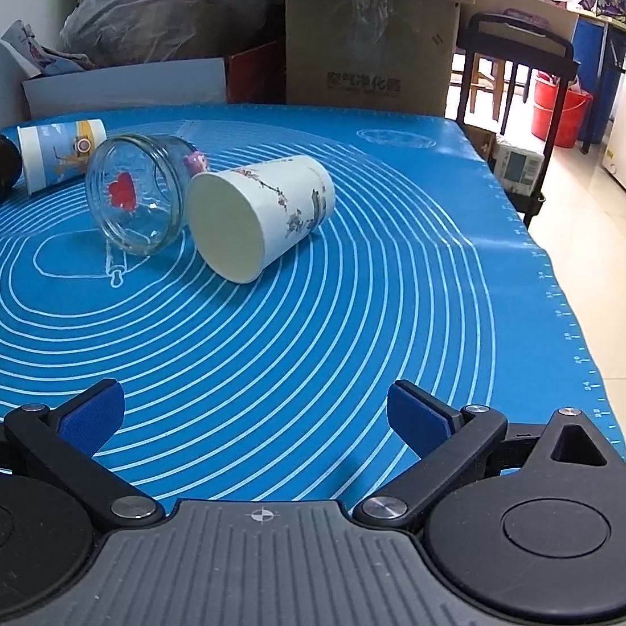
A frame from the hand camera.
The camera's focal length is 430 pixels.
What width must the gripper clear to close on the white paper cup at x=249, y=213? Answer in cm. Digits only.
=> 5.8
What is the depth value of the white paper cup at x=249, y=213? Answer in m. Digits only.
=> 0.222
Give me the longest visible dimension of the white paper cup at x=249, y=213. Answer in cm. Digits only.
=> 9.3
